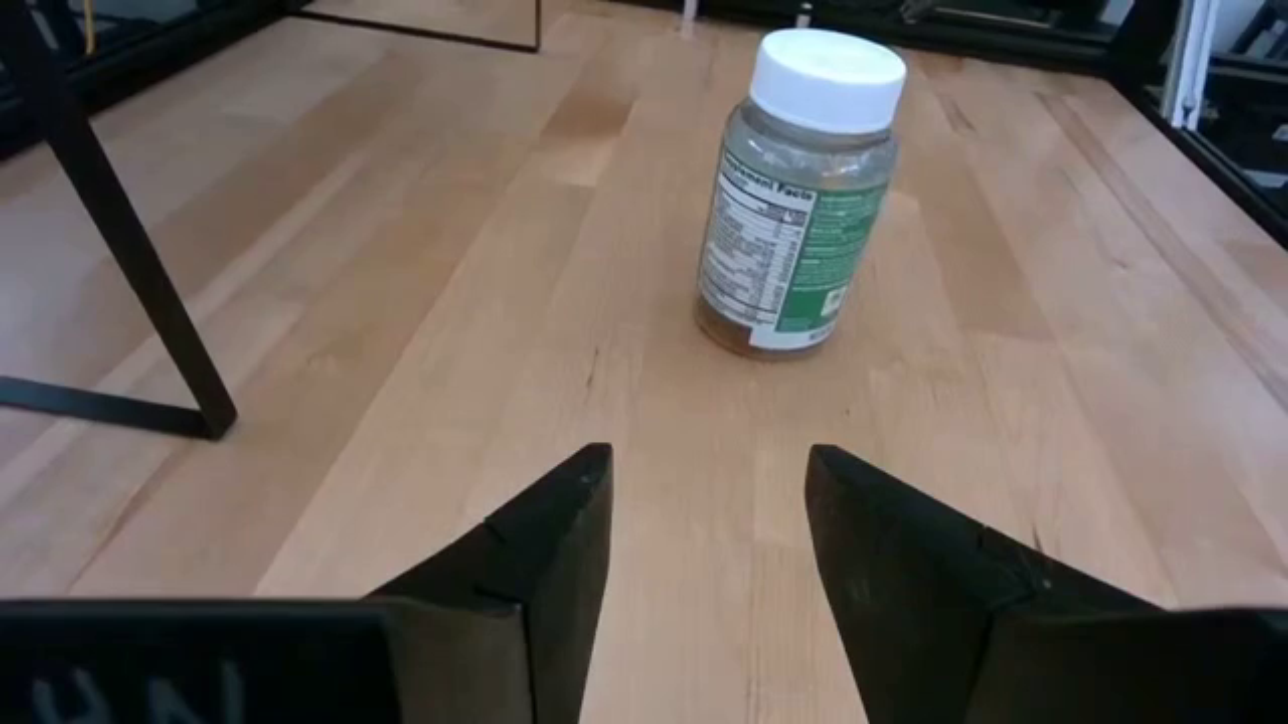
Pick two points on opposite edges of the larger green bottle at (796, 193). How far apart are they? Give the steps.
True size ≈ 6.0 cm
Edge pixels: (717, 168), (876, 220)
Apparent size = sqrt((876 - 717)^2 + (220 - 168)^2) = 167 px
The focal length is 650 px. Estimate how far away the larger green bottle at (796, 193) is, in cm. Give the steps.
Depth = focal length * true size / apparent size = 650 * 6.0 / 167 = 23.4 cm
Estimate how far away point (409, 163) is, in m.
0.359
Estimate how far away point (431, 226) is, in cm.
31.9
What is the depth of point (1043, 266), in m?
0.354
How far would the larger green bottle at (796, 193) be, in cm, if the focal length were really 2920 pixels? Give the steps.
Depth = focal length * true size / apparent size = 2920 * 6.0 / 167 = 104.9 cm
